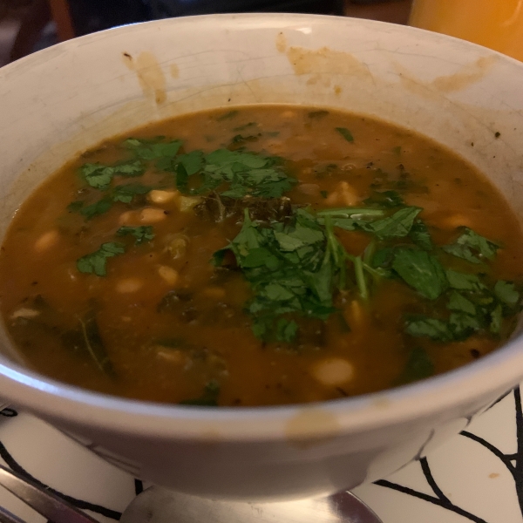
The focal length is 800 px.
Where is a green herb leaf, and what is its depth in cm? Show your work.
Position in the image: (95, 343)
Opposite edges: (84, 316), (108, 375)
Size in the image = sqrt((108 - 84)**2 + (375 - 316)**2) = 64 px
Real size ~ 1.6 cm
Distance from the camera = focal length * real size / size in the image = 800 * 1.6 / 64 = 20.0 cm
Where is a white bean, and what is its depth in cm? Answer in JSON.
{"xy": [333, 371], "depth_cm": 18.6}
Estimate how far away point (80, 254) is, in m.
0.225
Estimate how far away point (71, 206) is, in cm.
24.6
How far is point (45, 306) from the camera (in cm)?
21.0
